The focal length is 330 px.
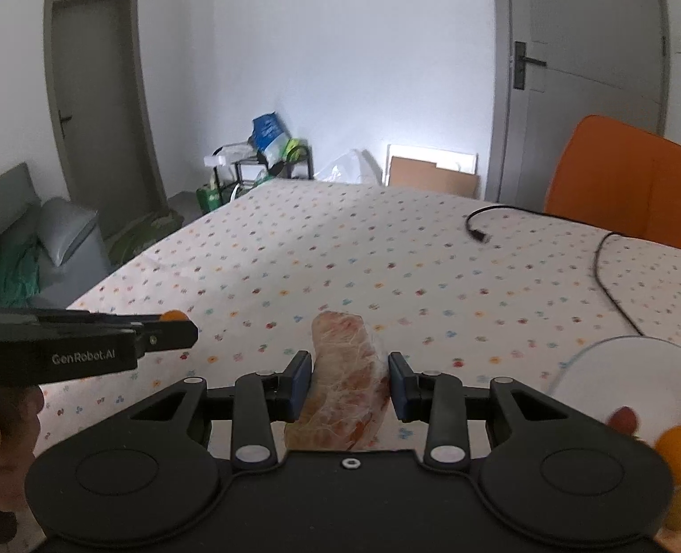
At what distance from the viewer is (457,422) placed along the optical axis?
2.68 inches

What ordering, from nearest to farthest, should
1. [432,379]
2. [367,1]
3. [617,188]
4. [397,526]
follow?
[397,526] < [432,379] < [617,188] < [367,1]

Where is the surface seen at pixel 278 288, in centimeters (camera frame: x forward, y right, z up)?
(29.8, -5.6, -1.1)

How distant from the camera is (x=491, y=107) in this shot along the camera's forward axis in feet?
4.289

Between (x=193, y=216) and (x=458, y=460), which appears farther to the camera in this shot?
(x=193, y=216)

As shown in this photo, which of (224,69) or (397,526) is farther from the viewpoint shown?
(224,69)

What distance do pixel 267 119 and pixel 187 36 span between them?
108.0cm

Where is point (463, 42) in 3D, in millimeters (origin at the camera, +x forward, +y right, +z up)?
(1186, 561, 1099)

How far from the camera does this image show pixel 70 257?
3.804ft

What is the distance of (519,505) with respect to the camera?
37 millimetres

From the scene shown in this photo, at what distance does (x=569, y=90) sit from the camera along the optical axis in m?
1.056

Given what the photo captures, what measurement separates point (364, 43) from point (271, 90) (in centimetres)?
65.8

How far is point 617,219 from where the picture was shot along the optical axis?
0.460m

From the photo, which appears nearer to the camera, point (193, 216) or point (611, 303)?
point (611, 303)

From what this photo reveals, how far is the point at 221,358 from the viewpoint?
231mm

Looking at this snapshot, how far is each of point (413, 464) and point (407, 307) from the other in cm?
21.6

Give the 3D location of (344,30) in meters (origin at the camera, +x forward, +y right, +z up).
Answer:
(1.392, 0.007, 1.287)

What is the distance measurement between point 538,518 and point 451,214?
1.330ft

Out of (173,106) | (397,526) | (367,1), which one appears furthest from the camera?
(173,106)

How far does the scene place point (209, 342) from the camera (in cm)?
24.6

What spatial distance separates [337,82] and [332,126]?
0.265m

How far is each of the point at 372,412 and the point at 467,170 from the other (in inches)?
64.61

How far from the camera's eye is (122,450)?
0.049 m
